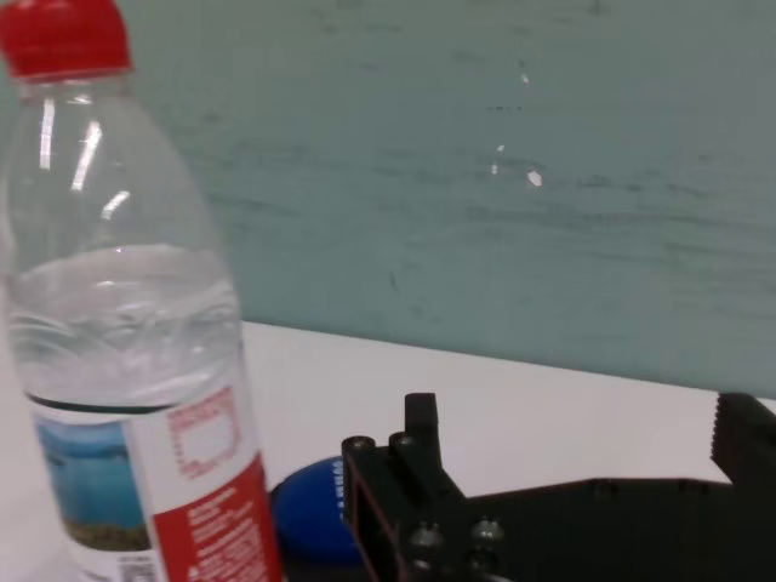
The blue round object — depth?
Around 292 mm.
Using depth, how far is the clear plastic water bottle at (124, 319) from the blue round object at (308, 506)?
Around 133 mm.
